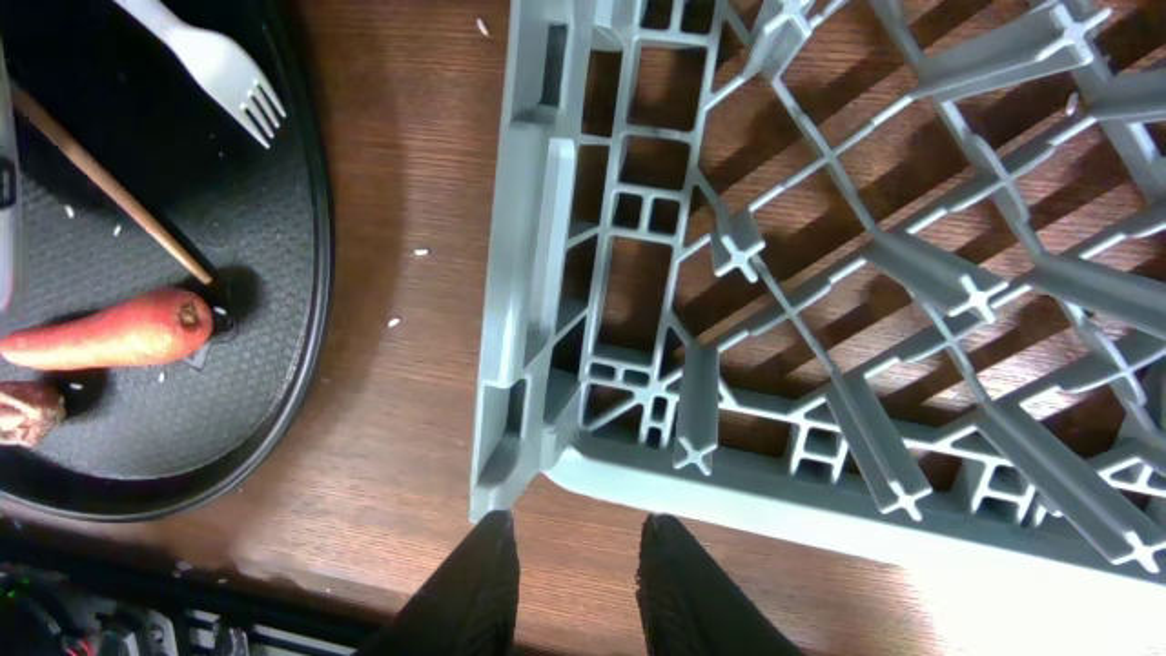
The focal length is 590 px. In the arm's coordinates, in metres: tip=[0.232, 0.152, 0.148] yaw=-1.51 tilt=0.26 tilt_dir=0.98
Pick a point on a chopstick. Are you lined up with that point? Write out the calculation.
Chopstick: pixel (110, 183)
Where the gripper would land: (657, 316)
Offset right in the picture ~ -0.259 m
Offset up in the picture ~ 0.050 m
Picture right, in the arm's axes = (cos(yaw), sin(yaw)) = (cos(-1.51), sin(-1.51)) = (0.061, -0.998)
Picture up, in the arm's axes = (-sin(yaw), cos(yaw)) = (0.998, 0.061)
Move = offset right * picture right + offset up * picture up = -0.259 * (0.061, -0.998) + 0.050 * (0.998, 0.061) = (0.034, 0.262) m
Goal = tip + move = (0.232, 0.152) + (0.034, 0.262) = (0.266, 0.414) m
Distance to move = sqrt(0.034**2 + 0.262**2) = 0.264 m
Lined up (within 0.02 m)? 0.264 >= 0.02, so no
